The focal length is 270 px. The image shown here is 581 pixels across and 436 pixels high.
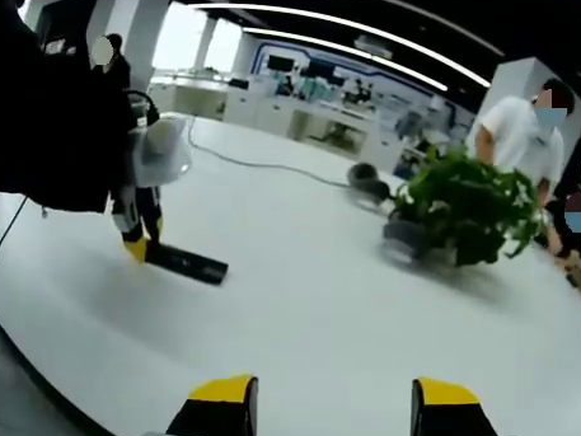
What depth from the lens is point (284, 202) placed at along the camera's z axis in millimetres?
611

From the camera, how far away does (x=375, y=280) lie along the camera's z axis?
0.44m

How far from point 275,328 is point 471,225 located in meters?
0.43

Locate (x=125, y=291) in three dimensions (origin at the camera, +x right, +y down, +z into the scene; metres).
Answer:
(-0.219, 0.086, 0.293)

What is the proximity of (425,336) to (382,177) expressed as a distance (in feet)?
2.65

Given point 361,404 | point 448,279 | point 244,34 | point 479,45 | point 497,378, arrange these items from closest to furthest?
point 361,404, point 497,378, point 448,279, point 479,45, point 244,34

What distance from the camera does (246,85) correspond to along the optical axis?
2855 mm

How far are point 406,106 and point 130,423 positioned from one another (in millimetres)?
5273

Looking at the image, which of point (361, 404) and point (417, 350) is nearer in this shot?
point (361, 404)

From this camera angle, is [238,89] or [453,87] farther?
[453,87]

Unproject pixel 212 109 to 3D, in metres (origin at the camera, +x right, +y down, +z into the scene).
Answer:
(-0.987, -1.344, 3.057)

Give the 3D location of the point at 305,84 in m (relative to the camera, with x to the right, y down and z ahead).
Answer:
(0.200, -2.467, 4.520)

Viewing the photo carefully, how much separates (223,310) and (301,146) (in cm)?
90.6

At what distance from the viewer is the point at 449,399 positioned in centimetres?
6.7

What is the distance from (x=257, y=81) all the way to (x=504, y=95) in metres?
2.80

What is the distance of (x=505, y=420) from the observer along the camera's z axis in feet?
0.66

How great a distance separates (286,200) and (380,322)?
14.19 inches

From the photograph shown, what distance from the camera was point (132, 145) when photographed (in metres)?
0.24

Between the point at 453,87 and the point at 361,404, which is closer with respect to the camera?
the point at 361,404

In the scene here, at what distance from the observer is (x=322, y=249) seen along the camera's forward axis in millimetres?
482

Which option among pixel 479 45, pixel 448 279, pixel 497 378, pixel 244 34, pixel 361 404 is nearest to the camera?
pixel 361 404

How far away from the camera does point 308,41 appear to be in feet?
14.83

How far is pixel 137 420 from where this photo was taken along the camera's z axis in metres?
0.17
